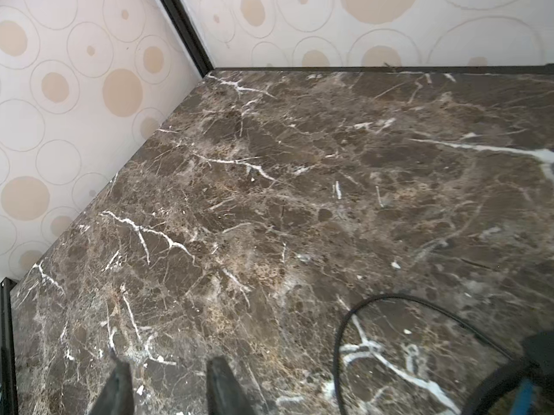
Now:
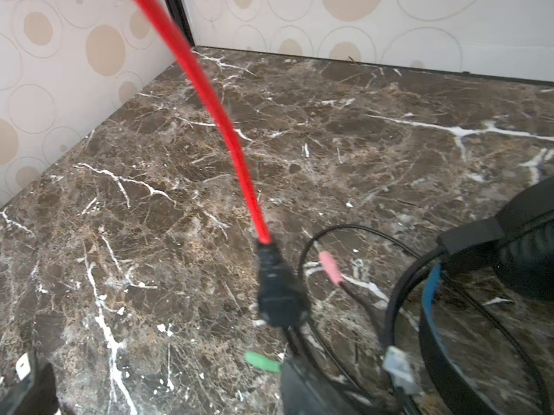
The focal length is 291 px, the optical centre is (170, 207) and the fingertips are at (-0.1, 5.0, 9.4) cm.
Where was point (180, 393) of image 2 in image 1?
out of view
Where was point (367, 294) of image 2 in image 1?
[427, 398]
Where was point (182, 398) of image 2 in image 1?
out of view
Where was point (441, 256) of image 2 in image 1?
[530, 369]
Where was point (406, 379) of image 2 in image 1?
out of view
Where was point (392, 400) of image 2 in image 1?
out of view
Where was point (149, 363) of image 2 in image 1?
out of view
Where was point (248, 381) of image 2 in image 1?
out of view
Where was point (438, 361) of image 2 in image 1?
out of view
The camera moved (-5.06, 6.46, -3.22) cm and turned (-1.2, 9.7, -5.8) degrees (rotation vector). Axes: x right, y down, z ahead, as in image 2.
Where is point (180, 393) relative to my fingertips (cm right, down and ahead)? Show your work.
In image 1: out of view, so can't triangulate
Depth: about 28.3 cm
Right of the camera: about 1.0 cm
Down from the camera: about 16.9 cm
From the fingertips = (right, down, depth) - fingertips = (1.0, 16.9, 28.3) - (-0.1, 5.0, 9.4) = (1.1, 11.9, 18.9) cm
Would the fingertips close on that exact spot? no
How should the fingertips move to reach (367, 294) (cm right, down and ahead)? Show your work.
In image 1: (427, 398)
Lens distortion: small
Without the rotation = (427, 398) rotated by (1.2, -9.7, 5.8) degrees = (331, 388)
Disparity in y = 388 - 294 = 94 px
Pixels from centre = 388 - 207 = 181 px
Depth = (focal length * move down - pixels from centre * move ahead) / disparity = (291 * 6.46 - 181 * (-3.22)) / 94 = (1879.86 - (-582.82)) / 94 = 2462.68 / 94 = 26.2 cm
Right of the camera: about 17.8 cm
Down from the camera: about 7.3 cm
From the fingertips = (right, down, depth) - fingertips = (17.8, 7.3, 26.2) - (-0.1, 5.0, 9.4) = (17.9, 2.3, 16.8) cm
Would the fingertips close on that exact spot? no
